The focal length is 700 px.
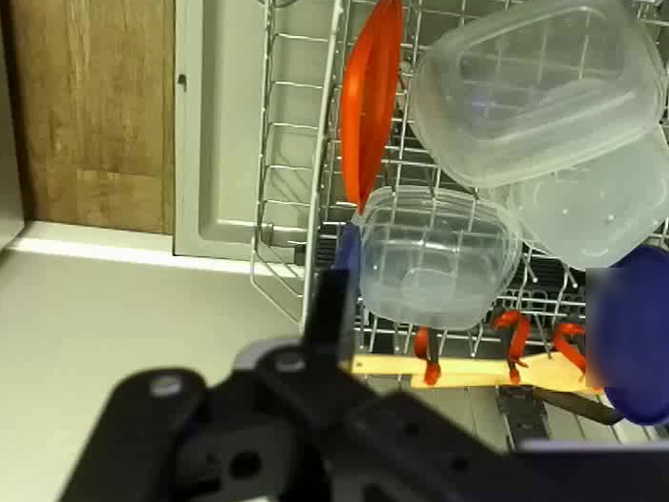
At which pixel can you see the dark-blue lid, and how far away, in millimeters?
(647, 343), 684 millimeters

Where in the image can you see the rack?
[325,132]

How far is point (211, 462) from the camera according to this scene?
0.116 metres

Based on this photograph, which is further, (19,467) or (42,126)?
(42,126)

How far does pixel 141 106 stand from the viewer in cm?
120.4

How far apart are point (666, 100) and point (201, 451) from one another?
23.05 inches

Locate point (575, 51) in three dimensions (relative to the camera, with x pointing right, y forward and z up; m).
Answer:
(0.201, 0.557, 0.166)

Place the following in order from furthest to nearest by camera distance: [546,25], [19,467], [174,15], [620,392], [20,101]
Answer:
1. [20,101]
2. [174,15]
3. [19,467]
4. [620,392]
5. [546,25]

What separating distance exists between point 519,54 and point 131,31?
0.763 meters

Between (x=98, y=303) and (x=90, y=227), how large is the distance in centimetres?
20.8

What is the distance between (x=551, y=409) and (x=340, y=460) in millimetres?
794

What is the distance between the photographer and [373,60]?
52.7cm

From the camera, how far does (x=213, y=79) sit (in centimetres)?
103.6

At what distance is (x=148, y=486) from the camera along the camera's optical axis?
9.1 centimetres

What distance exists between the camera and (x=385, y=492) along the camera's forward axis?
0.089 m

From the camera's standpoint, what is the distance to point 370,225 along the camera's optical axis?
66.4 centimetres

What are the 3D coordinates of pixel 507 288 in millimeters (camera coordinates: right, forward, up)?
(192, 758, -42)

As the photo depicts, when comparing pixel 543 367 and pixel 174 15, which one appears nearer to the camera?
pixel 543 367

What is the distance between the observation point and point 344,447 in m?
0.093
